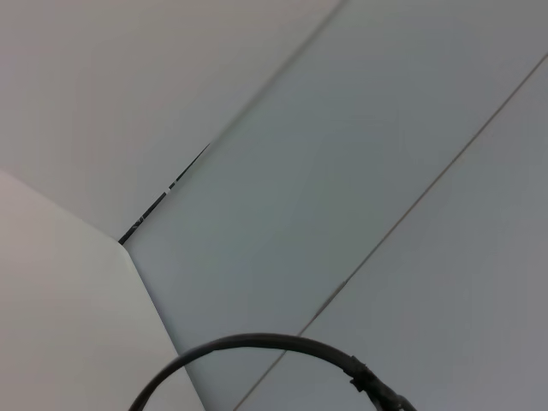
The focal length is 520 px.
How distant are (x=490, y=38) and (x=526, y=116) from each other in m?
0.124

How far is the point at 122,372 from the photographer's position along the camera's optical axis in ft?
1.624

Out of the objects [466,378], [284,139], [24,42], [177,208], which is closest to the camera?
[466,378]

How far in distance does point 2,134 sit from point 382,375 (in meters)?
0.548

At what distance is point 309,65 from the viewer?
30.40 inches

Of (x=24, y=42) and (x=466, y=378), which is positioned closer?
(x=466, y=378)

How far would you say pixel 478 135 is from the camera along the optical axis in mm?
536

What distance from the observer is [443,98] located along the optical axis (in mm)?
587

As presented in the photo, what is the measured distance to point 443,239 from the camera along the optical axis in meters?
0.501

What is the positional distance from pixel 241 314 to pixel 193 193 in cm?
24.9

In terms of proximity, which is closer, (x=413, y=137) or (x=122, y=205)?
(x=413, y=137)

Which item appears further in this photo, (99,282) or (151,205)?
(151,205)

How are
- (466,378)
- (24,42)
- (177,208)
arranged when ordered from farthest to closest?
(177,208) → (24,42) → (466,378)

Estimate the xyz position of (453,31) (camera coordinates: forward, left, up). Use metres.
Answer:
(0.625, -0.207, 0.210)

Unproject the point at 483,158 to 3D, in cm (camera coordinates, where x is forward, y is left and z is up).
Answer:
(51.9, -20.2, 4.8)

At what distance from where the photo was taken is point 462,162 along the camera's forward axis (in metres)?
0.531

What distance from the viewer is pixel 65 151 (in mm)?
720

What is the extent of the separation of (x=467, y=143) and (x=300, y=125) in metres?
0.247

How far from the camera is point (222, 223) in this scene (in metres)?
0.716

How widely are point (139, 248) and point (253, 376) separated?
335 mm

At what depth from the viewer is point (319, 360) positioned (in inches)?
20.36

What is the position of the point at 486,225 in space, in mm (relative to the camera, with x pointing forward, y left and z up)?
(481, -191, -17)

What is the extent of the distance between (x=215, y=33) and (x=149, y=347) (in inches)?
17.02
